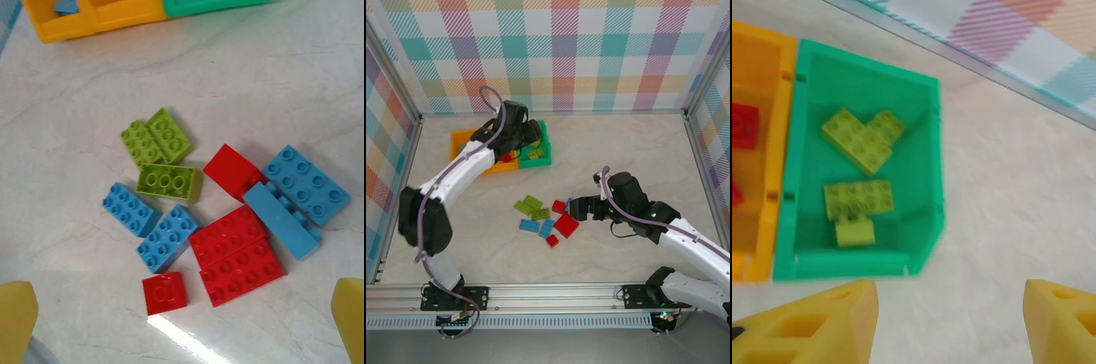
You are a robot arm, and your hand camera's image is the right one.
### Is the green bin at pixel (861, 264) beyond where the jaws end up after a 20 cm advance along their pointing direction? Return a boolean.
False

### The gripper needs to line up with the orange bin at pixel (764, 227); what side-to-side move does that take in centimeters? Answer in a sentence.
The lateral shift required before the jaws line up with the orange bin at pixel (764, 227) is 12 cm to the left.

### By how much should the gripper move forward to bring its tips level with the orange bin at pixel (764, 227) in centimeters? Answer in a sentence.
Measured along the approach axis, the fingertips are short of the orange bin at pixel (764, 227) by 9 cm.

### The gripper must shift which way to line up with the green bin at pixel (861, 264), left or right? Answer in a sentence.
To center on the green bin at pixel (861, 264), the arm must translate left.

